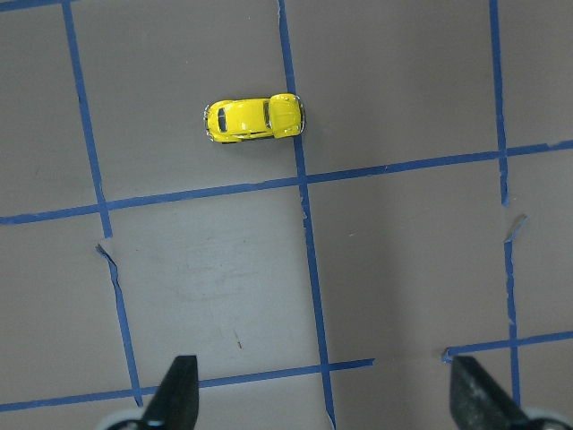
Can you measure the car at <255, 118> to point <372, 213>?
18.0 cm
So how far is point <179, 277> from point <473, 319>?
37.1 cm
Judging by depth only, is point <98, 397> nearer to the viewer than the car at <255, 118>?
no
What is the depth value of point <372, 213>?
50.5 cm
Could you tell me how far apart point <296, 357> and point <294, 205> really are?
19.4 cm
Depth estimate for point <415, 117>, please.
49.1 cm
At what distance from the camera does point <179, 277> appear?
51.1 cm
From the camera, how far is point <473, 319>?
52.3 cm
